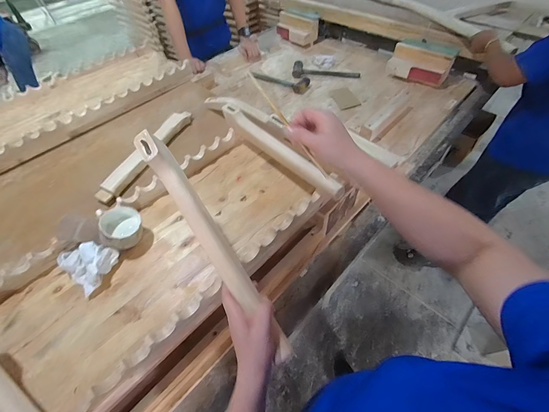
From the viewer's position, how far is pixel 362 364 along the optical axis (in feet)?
4.02

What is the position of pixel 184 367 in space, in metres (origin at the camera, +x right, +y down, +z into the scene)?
(-0.202, 0.364, 0.597)

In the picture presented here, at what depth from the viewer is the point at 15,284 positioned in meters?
0.55

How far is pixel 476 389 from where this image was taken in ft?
0.74

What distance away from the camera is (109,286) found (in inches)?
21.63

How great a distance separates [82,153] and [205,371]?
0.78 metres

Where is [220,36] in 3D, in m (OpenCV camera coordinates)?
(-0.312, -0.977, 1.530)

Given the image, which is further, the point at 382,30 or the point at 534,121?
the point at 382,30

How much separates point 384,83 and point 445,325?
118.7 centimetres

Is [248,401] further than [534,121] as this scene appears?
No

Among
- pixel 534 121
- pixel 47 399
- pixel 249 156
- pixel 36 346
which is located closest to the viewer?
pixel 47 399

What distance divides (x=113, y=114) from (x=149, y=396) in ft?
2.89

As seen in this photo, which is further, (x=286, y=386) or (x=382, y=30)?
(x=382, y=30)

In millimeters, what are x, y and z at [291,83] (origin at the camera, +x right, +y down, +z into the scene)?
(80, -579, 1250)

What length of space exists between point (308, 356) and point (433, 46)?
5.088 feet

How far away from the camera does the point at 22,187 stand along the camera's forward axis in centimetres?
78.3

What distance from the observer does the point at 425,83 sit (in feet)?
3.93

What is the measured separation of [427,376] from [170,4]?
153.2cm

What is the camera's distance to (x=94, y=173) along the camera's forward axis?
2.751 ft

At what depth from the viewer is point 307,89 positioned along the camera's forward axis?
4.042 ft

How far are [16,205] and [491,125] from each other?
2.31 meters

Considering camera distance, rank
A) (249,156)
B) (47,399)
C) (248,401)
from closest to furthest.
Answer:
1. (248,401)
2. (47,399)
3. (249,156)

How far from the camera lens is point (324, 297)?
1.40m
